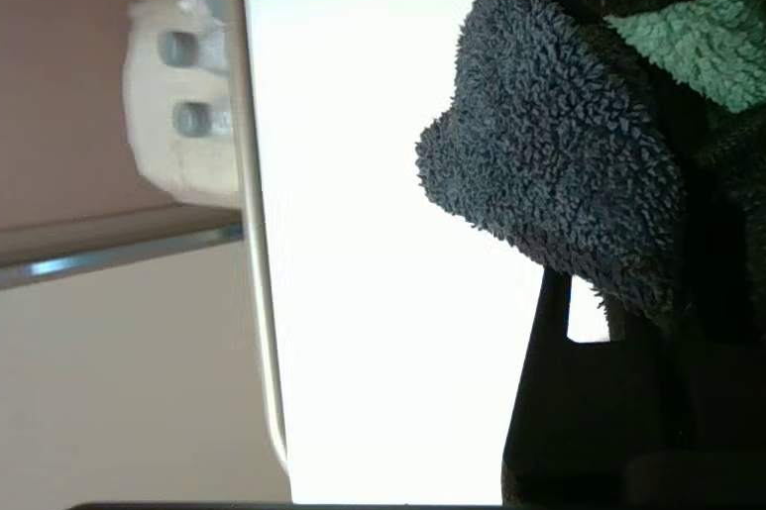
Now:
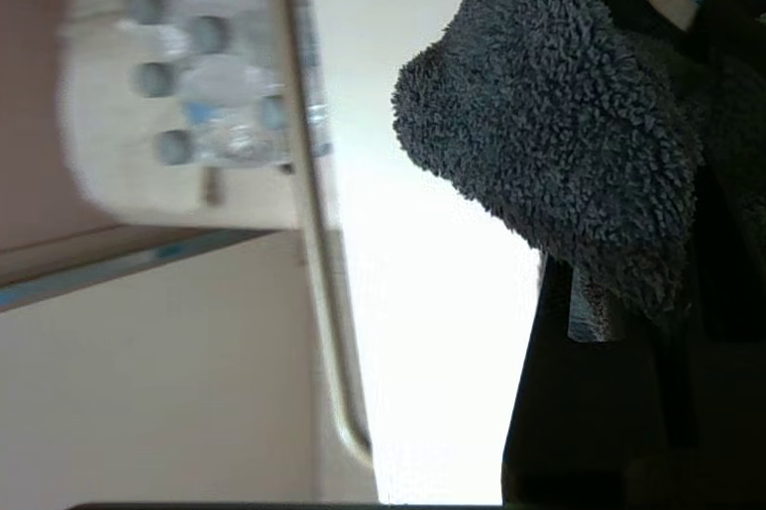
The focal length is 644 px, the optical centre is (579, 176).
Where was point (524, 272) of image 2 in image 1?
[452, 231]
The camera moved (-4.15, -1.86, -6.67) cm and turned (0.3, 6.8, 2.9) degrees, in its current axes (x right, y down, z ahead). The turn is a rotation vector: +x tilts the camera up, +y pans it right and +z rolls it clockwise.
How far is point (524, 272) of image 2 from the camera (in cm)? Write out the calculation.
In image 1: (452, 231)
Lens distortion: small
Without the rotation = (452, 231) rotated by (-0.3, -6.8, -2.9) degrees = (373, 245)
Disparity in x = 373 - 524 = -151 px
Pixels from centre = 373 - 579 = -206 px
Depth = (focal length * move right - pixels from centre * move ahead) / disparity = (644 * (-4.15) - (-206) * (-6.67)) / (-151) = (-2672.6 - 1374.02) / (-151) = -4046.62 / (-151) = 26.8 cm
